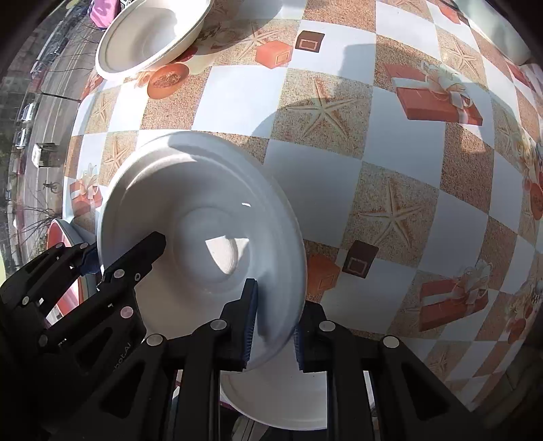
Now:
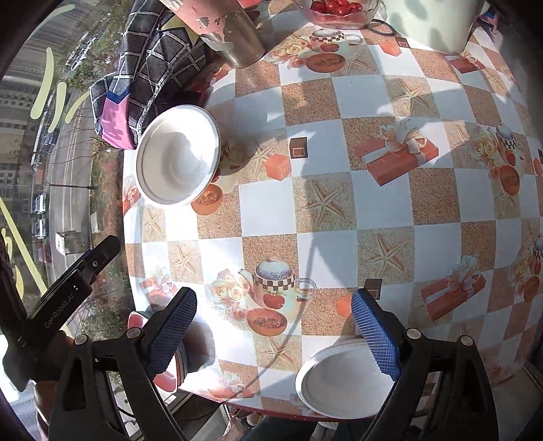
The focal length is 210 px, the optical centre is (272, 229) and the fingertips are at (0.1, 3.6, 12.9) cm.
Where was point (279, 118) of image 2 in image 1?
[296, 12]
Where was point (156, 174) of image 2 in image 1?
[125, 46]
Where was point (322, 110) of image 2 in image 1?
[354, 19]
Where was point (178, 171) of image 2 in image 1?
[149, 49]
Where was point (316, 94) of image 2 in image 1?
[352, 5]
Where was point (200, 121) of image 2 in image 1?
out of view
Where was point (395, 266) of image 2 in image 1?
[402, 236]
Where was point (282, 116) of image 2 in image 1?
[301, 11]
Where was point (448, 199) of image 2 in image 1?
[482, 180]
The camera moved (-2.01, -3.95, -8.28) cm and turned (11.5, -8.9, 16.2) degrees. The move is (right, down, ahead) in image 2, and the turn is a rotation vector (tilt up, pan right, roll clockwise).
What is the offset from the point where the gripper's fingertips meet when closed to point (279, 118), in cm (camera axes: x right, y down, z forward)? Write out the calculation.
Match in image 1: (296, 12)
Lens distortion: too large to triangulate
Depth by eye: about 22.9 cm
Right of the camera: about 0.8 cm
Down from the camera: about -13.5 cm
Offset = (right, down, depth) - fingertips = (0.8, -13.5, 22.9) - (0.1, 3.6, 12.9) = (0.7, -17.1, 10.0) cm
Would closing now pinch that exact spot? no
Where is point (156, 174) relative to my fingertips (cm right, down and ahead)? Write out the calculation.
Match in image 1: (125, 46)
Lens distortion: too large to triangulate
Depth by eye: about 25.3 cm
Right of the camera: about -16.2 cm
Down from the camera: about -7.8 cm
Offset = (right, down, depth) - fingertips = (-16.2, -7.8, 25.3) - (0.1, 3.6, 12.9) = (-16.3, -11.4, 12.4) cm
Would closing now pinch that exact spot? no
